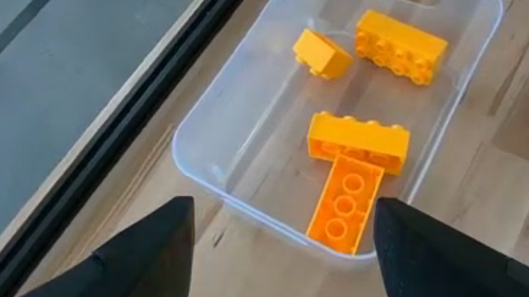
**What advance is still needed to bring the fingertips level with the yellow block @ 322,55?**
248mm along the approach axis.

**What advance is still needed to bring the fingertips level with the yellow-orange block @ 398,46?**
246mm along the approach axis.

**Which way should I jog the tool to line it up with the yellow-orange block @ 398,46, left or right?**
I'm going with right.

**Is the gripper's aim off the yellow block @ 322,55 by no more than 20mm? Return a boolean.**
false

